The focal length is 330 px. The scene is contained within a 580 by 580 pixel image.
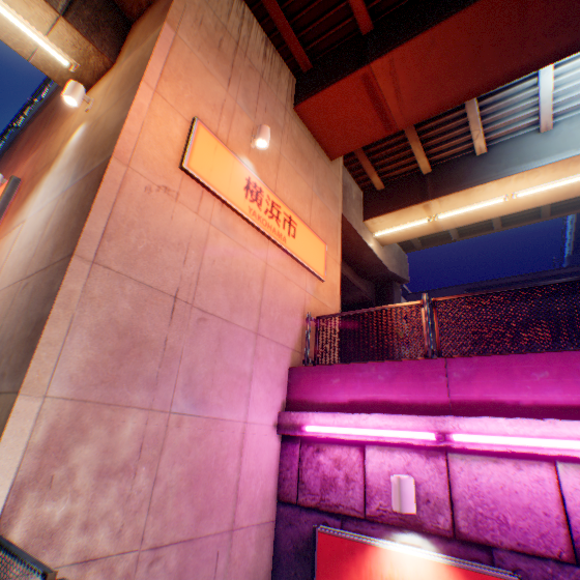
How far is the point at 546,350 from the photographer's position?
4886 millimetres

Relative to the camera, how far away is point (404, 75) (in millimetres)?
7878

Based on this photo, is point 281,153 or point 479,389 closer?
point 479,389

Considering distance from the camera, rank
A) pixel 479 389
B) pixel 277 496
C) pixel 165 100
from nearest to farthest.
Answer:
pixel 479 389 < pixel 165 100 < pixel 277 496

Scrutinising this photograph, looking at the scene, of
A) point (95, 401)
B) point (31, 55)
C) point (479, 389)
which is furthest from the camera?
point (31, 55)

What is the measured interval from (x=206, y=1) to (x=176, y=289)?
19.6 ft

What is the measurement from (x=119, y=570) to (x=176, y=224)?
14.0 ft

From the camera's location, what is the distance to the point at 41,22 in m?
6.12

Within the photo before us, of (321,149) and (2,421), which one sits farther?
(321,149)

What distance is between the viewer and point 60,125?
25.9 feet

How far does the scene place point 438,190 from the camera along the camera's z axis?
1166 centimetres

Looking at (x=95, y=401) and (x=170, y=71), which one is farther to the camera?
(x=170, y=71)

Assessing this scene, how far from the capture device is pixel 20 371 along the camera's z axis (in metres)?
3.34

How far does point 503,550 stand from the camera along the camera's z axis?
12.7 feet

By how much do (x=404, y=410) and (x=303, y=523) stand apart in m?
2.47

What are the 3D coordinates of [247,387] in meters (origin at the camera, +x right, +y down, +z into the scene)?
(-0.73, 1.67, 5.62)

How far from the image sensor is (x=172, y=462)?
4.27 meters

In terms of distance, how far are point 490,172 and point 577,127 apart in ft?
7.84

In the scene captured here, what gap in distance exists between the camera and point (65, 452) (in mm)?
3343

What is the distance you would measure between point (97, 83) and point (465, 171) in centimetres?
1094

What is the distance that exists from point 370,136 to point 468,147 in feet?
14.4

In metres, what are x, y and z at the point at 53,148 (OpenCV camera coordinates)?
(-5.16, -3.08, 7.27)

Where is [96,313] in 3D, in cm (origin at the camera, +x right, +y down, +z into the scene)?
(-223, 27, 383)
